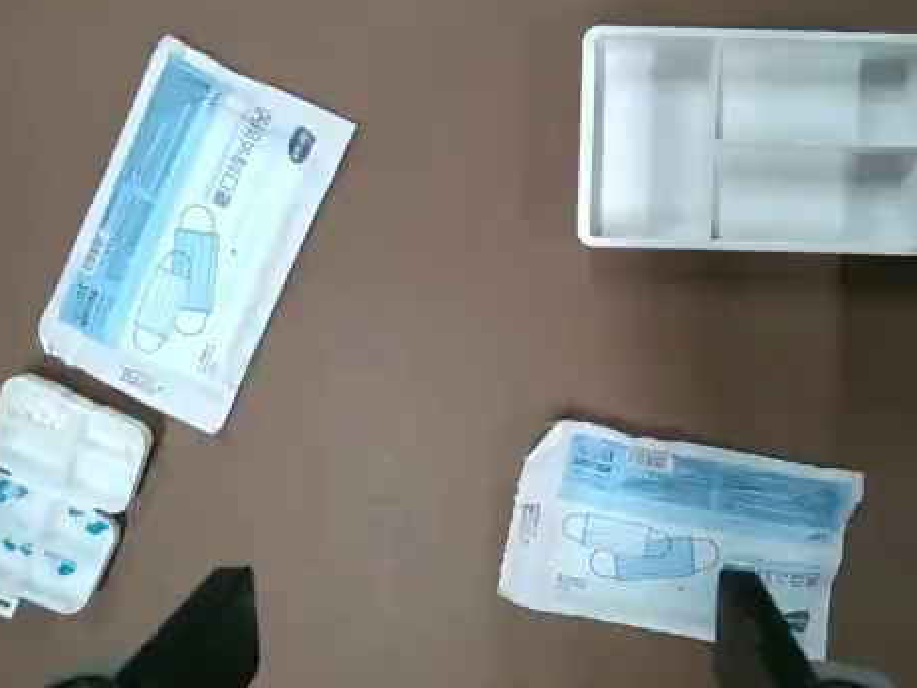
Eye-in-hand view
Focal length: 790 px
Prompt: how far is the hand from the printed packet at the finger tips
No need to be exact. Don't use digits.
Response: four hundred thirty-two millimetres

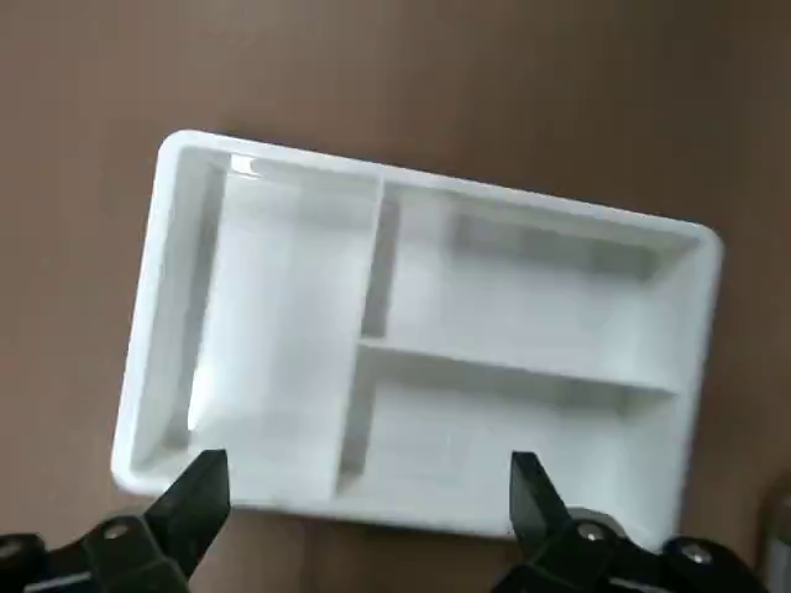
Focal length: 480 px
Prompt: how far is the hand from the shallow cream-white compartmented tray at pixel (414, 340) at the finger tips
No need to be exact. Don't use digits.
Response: eighty-one millimetres

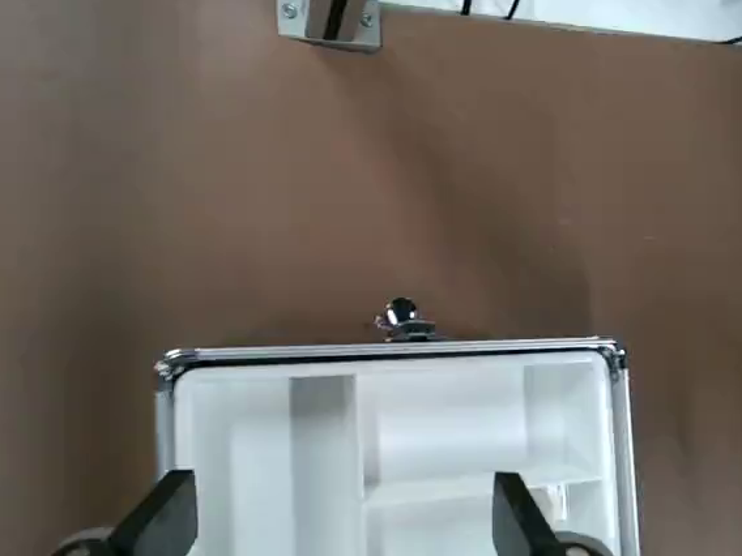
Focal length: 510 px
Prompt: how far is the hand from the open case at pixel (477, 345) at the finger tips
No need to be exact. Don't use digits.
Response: one hundred thirty-two millimetres

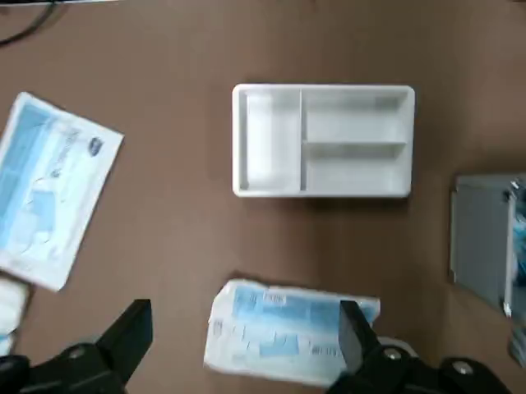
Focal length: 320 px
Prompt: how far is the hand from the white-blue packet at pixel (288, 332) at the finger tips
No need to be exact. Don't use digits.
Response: three hundred forty-one millimetres

